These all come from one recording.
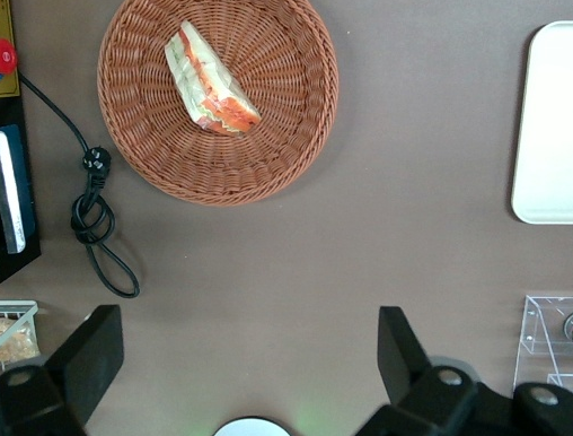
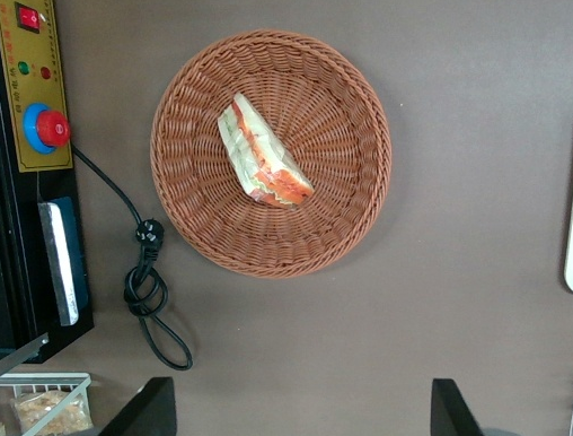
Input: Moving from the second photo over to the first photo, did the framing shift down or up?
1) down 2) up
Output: 1
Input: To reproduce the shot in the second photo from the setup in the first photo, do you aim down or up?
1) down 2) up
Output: 2
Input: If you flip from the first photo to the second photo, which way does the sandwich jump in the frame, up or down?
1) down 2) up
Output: 1
